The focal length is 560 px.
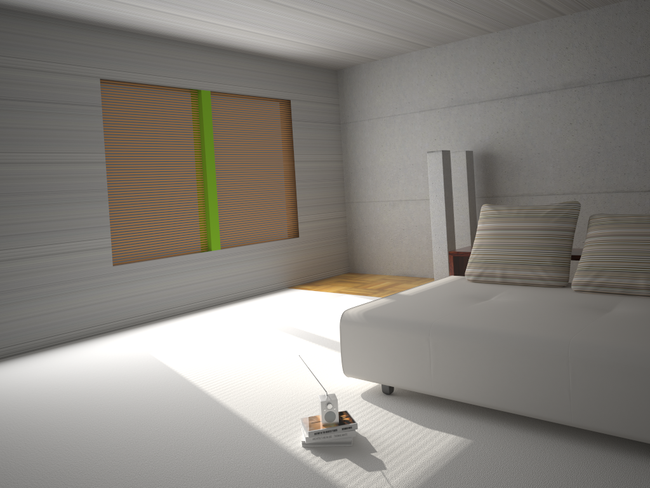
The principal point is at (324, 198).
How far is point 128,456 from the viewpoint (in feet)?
9.61

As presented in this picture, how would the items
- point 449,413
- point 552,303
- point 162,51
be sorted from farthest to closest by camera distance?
point 162,51 → point 552,303 → point 449,413

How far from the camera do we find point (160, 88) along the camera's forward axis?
6.55 meters

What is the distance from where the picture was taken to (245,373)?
13.6 ft

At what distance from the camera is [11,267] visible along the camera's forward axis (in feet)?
16.6

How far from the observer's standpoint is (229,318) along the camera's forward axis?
6.06 meters

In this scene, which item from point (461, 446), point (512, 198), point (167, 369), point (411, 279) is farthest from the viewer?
point (411, 279)

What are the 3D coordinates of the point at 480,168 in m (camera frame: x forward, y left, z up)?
(7.22, -2.01, 0.39)

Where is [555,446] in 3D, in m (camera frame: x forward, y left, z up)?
(2.76, -1.13, -1.21)

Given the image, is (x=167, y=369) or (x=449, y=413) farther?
(x=167, y=369)

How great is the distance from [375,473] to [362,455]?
0.19 meters

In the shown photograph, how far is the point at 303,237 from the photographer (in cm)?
798

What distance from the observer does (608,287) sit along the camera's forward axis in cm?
368

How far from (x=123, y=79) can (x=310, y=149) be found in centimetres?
296

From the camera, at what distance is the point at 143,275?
6.05 m

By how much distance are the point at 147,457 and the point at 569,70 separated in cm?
587

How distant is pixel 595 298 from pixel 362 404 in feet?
5.40

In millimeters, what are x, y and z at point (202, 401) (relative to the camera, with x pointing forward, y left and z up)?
(3653, 795, -1315)

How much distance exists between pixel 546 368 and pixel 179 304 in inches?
178

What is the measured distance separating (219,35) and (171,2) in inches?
48.0

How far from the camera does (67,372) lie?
4454 millimetres

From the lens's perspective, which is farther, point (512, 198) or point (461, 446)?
point (512, 198)

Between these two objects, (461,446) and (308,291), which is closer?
(461,446)
